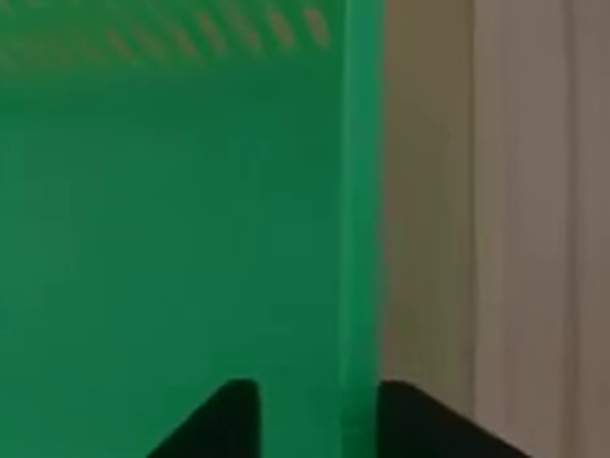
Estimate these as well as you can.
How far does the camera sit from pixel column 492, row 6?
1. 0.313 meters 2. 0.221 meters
1

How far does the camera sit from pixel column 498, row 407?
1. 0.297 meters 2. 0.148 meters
1

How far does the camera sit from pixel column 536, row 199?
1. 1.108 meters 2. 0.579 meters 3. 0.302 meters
3

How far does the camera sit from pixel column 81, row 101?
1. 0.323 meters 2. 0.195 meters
2

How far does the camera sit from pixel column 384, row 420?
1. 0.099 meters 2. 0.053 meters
1

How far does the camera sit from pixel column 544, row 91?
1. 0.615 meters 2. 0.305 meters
2

